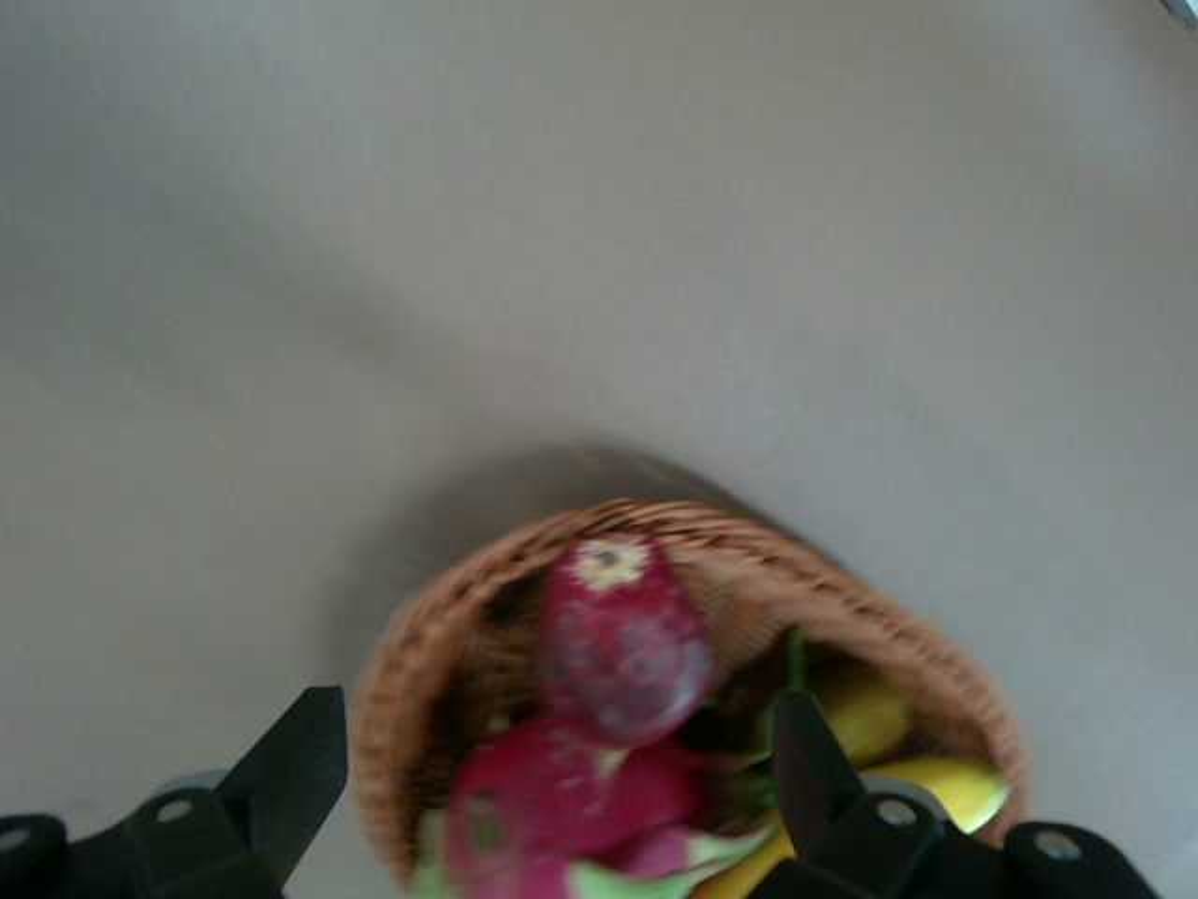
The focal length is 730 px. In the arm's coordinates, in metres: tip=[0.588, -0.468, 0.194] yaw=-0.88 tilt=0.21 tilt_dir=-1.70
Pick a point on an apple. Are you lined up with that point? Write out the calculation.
Apple: at (622, 637)
Where the gripper would land: (533, 550)
Offset right in the picture ≈ 0.030 m
Offset up in the picture ≈ -0.028 m
Picture right, in the arm's axes = (cos(yaw), sin(yaw)) = (cos(-0.88), sin(-0.88)) = (0.637, -0.771)
Picture up, in the arm's axes = (-sin(yaw), cos(yaw)) = (0.771, 0.637)
Move = offset right × picture right + offset up × picture up = 0.030 × (0.637, -0.771) + (-0.028) × (0.771, 0.637) = (-0.002, -0.041) m
New position = tip + move = (0.588, -0.468) + (-0.002, -0.041) = (0.586, -0.509) m
Length of the move = √((-0.002)² + (-0.041)²) = 0.041 m
Lined up (within 0.02 m)? 0.041 ≥ 0.02, so no
